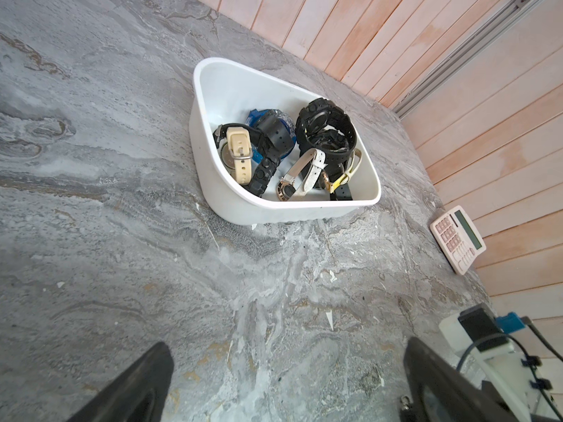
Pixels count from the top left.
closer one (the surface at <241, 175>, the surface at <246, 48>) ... the surface at <241, 175>
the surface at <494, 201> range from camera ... 23.4 in
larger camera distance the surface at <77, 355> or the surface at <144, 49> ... the surface at <144, 49>
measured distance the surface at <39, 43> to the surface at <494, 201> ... 33.8 in
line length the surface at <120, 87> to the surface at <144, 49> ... 2.8 in
